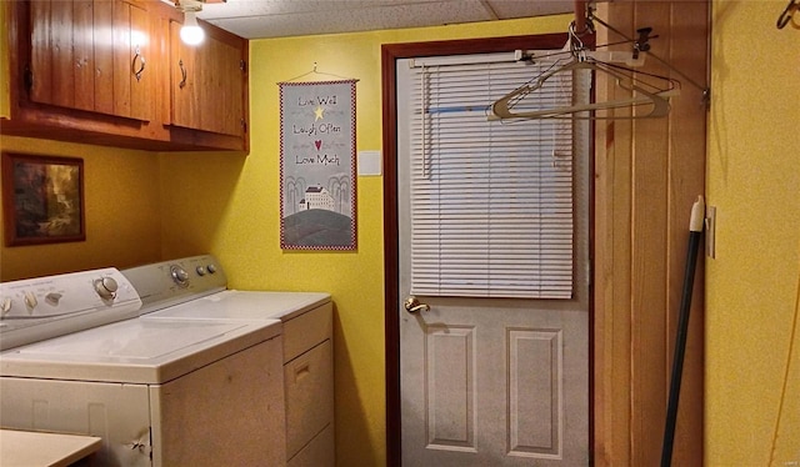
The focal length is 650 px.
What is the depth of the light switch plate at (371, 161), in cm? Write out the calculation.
Endpoints: (369, 150), (369, 176)
Actual size ≈ 11.8 cm
Size in pixels = 176 - 150 = 26 px
Depth = focal length × actual size / size in pixels = 650 × 11.8 / 26 = 295.0 cm
